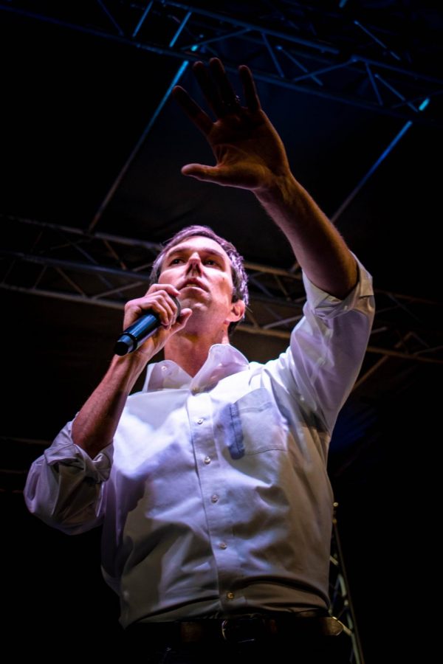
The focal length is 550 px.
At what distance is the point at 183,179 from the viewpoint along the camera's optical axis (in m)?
4.20

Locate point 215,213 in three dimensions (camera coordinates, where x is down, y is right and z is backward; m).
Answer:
(-0.95, -0.05, -4.46)

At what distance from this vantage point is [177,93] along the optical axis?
4.87ft

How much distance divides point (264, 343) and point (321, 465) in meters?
4.03

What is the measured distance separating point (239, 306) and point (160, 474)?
1.03 metres

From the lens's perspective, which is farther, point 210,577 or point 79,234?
point 79,234

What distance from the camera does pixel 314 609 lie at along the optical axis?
4.05 feet

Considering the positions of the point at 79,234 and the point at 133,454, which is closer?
the point at 133,454

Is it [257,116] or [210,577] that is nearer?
[210,577]

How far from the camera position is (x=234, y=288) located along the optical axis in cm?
235

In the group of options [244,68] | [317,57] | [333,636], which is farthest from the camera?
[317,57]

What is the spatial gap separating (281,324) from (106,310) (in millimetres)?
1629

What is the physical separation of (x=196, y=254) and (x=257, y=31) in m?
2.12

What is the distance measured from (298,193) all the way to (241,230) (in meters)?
3.22

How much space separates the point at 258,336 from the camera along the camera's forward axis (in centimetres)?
540

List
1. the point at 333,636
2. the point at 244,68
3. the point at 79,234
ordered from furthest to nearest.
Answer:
the point at 79,234 > the point at 244,68 > the point at 333,636

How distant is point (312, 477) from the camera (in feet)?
4.73

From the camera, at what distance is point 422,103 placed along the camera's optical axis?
3811 mm

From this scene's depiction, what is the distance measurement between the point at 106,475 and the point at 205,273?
93cm

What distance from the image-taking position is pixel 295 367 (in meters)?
1.60

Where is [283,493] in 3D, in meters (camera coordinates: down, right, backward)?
(0.39, 0.15, -1.35)

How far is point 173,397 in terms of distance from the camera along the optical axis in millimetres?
1687

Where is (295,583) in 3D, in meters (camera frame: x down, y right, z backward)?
(0.56, 0.17, -1.24)
